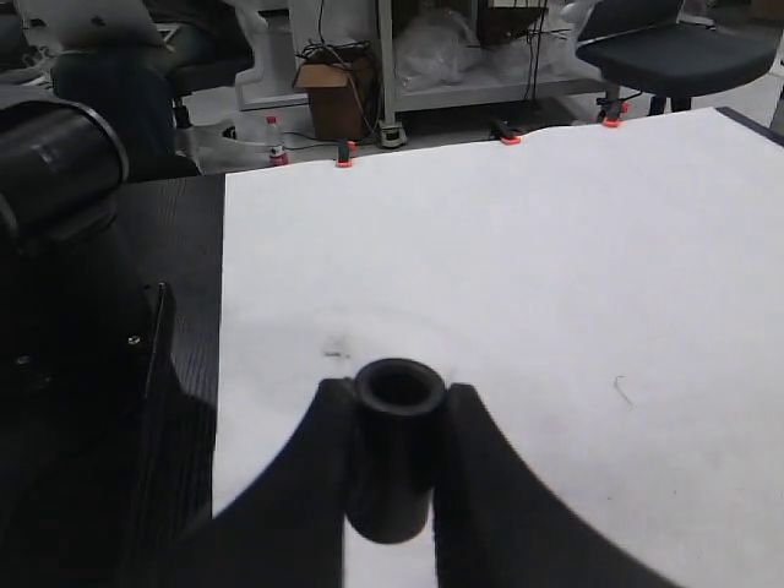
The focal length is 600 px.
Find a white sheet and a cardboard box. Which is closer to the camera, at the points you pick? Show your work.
White sheet: at (583, 272), depth ~ 47.9 cm
Cardboard box: at (333, 85), depth ~ 218.6 cm
Comparison: 47.9 < 218.6
Closer: white sheet
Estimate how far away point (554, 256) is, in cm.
49.8
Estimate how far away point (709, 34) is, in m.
2.014
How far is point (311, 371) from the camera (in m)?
0.401
